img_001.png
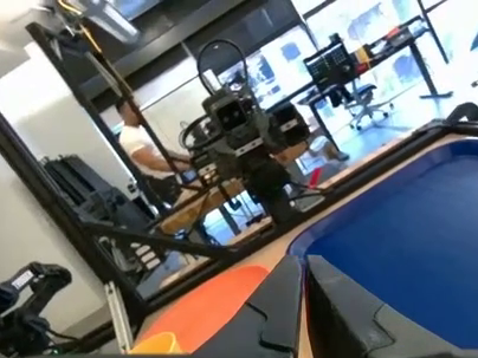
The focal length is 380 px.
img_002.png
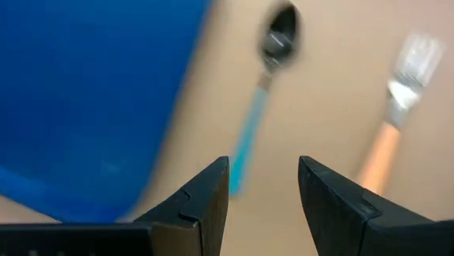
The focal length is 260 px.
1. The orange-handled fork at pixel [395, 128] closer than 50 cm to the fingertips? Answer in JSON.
{"answer": true}
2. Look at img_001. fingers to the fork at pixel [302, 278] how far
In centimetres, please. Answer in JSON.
{"answer_cm": 1.8}
